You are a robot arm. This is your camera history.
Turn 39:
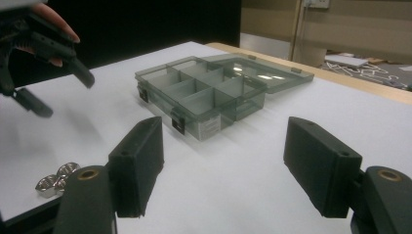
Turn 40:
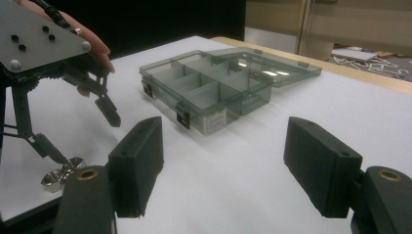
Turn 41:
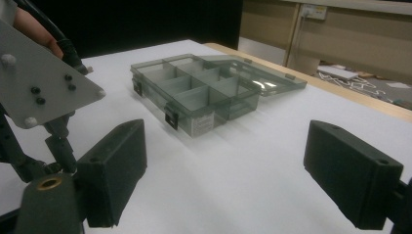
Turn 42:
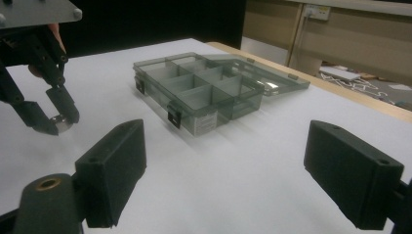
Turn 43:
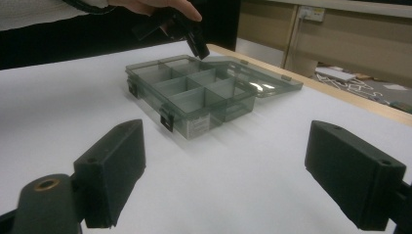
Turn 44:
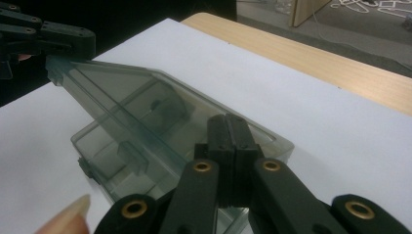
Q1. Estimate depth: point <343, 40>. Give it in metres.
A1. That's 1.382 m.

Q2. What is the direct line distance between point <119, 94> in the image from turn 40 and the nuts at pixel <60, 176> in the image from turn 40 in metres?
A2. Just about 0.191 m.

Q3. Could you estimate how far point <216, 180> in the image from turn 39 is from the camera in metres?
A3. It's roughly 0.225 m from the lens.

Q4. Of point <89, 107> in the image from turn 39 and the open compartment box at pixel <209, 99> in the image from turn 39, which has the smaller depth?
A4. The open compartment box at pixel <209, 99> in the image from turn 39, by the look of it.

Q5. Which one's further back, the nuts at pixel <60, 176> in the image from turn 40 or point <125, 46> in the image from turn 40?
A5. It would be point <125, 46> in the image from turn 40.

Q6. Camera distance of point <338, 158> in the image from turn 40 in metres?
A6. It's about 0.067 m away.

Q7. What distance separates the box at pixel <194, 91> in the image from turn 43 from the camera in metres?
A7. Around 0.300 m.

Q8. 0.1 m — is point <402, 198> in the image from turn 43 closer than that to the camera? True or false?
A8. true

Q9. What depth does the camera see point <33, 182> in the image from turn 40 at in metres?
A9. Roughly 0.232 m from the viewpoint.

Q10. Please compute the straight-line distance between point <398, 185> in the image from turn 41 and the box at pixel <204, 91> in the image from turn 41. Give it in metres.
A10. About 0.257 m, straight-line.

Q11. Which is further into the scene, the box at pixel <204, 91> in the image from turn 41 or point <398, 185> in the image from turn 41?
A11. That's the box at pixel <204, 91> in the image from turn 41.

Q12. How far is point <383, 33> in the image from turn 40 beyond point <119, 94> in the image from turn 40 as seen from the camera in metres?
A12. Approximately 0.863 m.

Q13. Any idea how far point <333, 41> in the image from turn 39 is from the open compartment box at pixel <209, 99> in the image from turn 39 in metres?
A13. Around 1.522 m, point to point.

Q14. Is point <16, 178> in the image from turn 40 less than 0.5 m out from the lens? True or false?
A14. true

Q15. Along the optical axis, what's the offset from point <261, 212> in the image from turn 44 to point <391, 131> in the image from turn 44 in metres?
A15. It's 0.159 m farther away.

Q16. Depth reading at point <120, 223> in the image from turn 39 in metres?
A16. Around 0.191 m.

